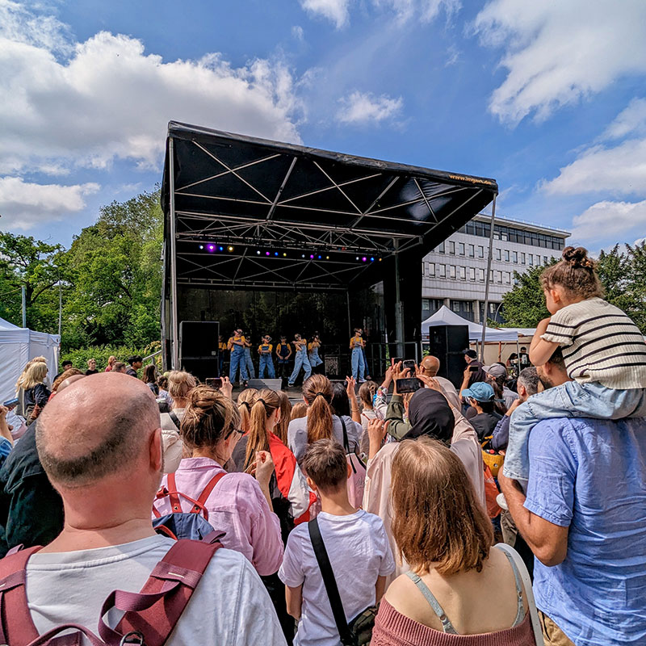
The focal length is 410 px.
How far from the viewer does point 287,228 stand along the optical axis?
10.7 metres

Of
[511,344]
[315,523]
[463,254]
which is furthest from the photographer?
[463,254]

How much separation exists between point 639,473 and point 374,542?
3.25 ft

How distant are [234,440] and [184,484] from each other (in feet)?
1.07

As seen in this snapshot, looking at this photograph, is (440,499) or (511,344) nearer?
(440,499)

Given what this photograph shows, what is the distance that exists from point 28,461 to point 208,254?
11.5 meters

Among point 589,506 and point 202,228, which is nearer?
point 589,506

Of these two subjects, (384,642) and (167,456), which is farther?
(167,456)

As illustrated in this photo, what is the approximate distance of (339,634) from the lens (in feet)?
5.26

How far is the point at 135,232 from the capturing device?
3691 cm

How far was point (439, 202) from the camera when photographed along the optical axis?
9320 millimetres

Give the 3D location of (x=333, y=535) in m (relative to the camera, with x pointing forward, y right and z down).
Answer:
(1.69, 0.04, 0.87)

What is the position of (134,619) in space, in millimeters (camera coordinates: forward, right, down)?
(681, -312, 491)

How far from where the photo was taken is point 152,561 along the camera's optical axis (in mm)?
776

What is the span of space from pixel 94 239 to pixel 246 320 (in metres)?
26.3

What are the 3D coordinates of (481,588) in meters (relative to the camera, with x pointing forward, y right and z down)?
(1.06, 0.41, 0.68)

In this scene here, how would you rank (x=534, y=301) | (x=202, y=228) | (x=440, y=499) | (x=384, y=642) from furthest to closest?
(x=534, y=301)
(x=202, y=228)
(x=440, y=499)
(x=384, y=642)

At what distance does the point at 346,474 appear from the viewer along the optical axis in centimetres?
184

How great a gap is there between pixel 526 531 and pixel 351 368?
12.1 metres

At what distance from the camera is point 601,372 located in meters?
1.29

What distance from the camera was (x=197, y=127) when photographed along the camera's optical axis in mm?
5977

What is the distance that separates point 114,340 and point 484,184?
28963 millimetres

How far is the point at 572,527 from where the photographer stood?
1.29 metres
